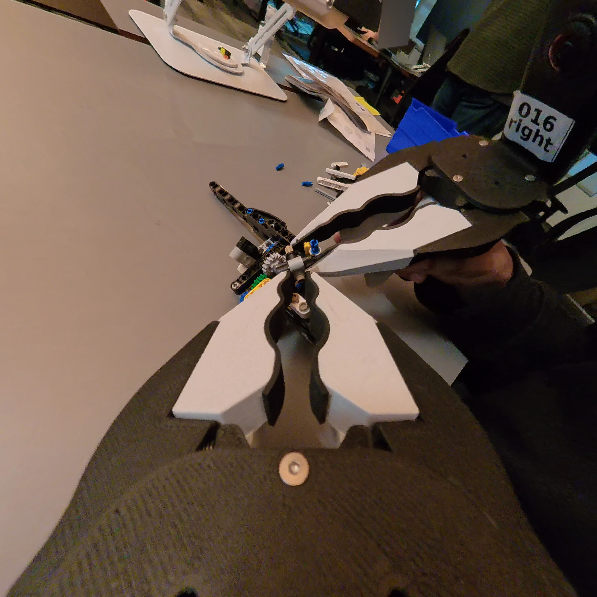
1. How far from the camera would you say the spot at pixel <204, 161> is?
approximately 271 mm
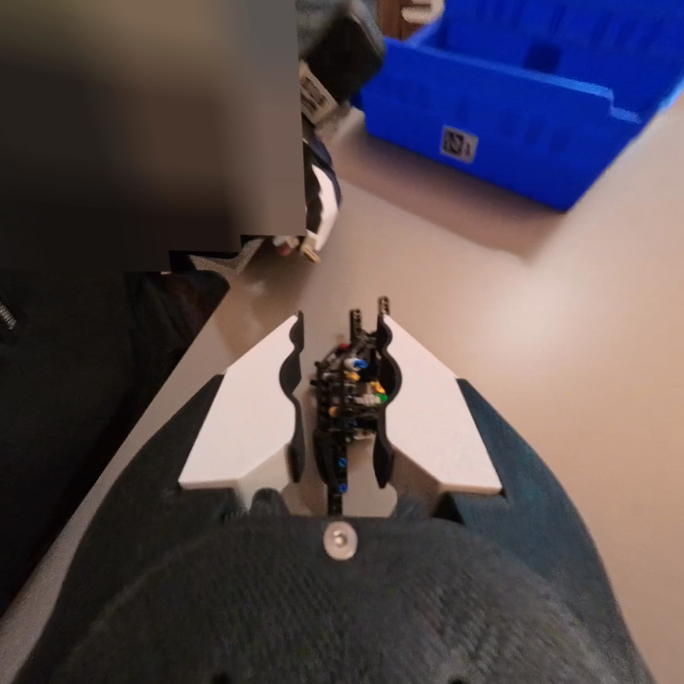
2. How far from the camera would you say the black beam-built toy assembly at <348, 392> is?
approximately 190 mm
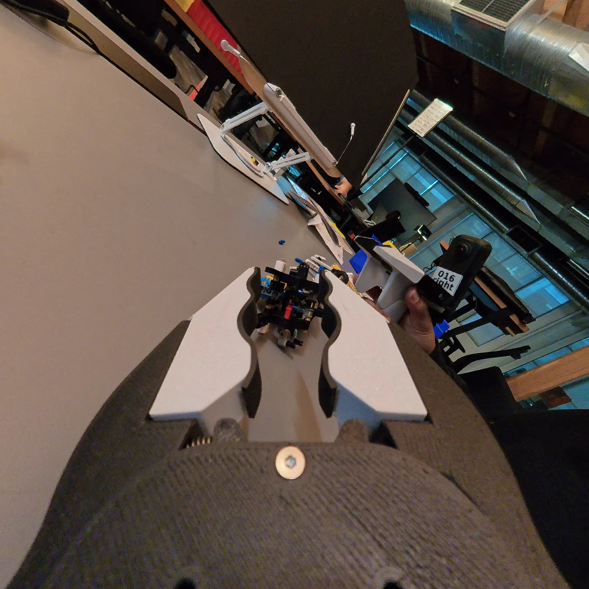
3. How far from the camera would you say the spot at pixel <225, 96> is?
approximately 4624 mm
